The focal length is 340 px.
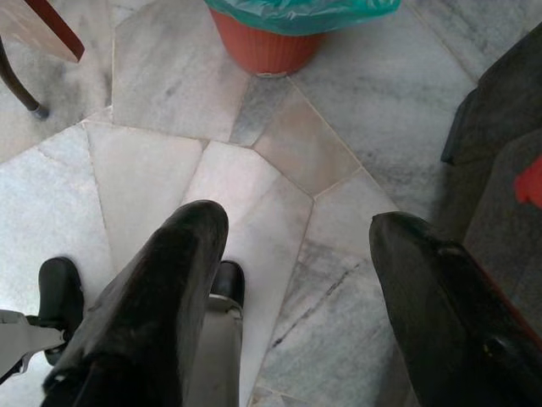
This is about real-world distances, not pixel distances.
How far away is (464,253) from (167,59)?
0.71 metres

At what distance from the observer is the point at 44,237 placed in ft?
2.11

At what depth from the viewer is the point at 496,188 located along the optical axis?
1.324 feet

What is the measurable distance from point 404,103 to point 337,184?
21.4cm

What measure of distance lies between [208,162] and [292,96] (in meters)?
0.21

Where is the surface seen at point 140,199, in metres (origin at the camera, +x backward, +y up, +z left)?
(-0.648, 0.000, 0.238)

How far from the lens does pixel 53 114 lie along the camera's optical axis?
2.165 feet

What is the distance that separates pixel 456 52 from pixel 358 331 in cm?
59.1

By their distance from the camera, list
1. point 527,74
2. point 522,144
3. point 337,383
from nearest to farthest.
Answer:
point 522,144 → point 527,74 → point 337,383

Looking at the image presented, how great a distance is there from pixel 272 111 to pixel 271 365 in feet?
1.58

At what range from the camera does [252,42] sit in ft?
1.77

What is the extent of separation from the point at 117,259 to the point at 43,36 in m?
0.40

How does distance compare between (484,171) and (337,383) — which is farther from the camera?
(337,383)

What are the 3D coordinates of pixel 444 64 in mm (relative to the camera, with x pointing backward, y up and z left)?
(-679, 272, -363)

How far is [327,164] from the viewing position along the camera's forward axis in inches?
25.90

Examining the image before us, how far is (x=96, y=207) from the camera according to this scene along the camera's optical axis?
64.6 cm

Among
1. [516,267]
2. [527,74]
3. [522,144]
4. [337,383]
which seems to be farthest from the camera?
[337,383]

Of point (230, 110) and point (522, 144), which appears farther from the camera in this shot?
point (230, 110)

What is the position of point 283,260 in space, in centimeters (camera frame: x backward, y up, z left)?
(-64.5, -11.6, -3.4)

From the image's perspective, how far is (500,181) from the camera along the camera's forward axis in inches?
15.76

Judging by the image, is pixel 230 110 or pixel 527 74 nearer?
pixel 527 74

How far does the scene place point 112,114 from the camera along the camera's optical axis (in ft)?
2.17

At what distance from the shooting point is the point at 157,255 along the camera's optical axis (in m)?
0.07
